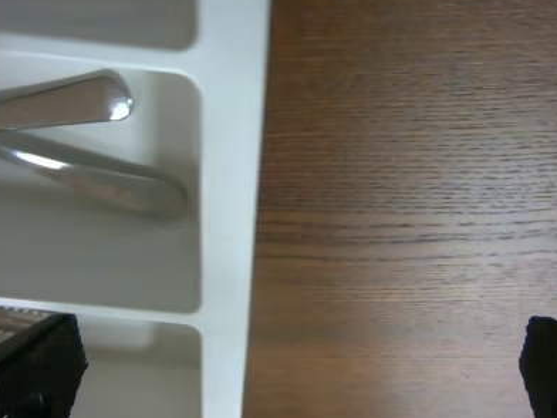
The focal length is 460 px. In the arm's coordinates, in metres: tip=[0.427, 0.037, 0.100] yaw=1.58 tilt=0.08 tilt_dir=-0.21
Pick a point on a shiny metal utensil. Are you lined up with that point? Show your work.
Shiny metal utensil: pixel (91, 100)
Spot straight below the gripper: (303, 125)
Gap right in the image: about -0.083 m
Gap up in the image: about 0.012 m
Image right, in the arm's axes = (cos(yaw), sin(yaw)) = (cos(1.58), sin(1.58)) = (-0.009, 1.000)
Image up, in the arm's axes = (-sin(yaw), cos(yaw)) = (-1.000, -0.009)
Move = gap right * image right + gap up * image up = -0.083 * (-0.009, 1.000) + 0.012 * (-1.000, -0.009) = (-0.011, -0.083) m
Goal = tip + move = (0.427, 0.037) + (-0.011, -0.083) = (0.416, -0.046) m
Distance to move = sqrt((-0.011)^2 + (-0.083)^2) = 0.084 m
Lined up (within 0.02 m)? 0.084 >= 0.02, so no
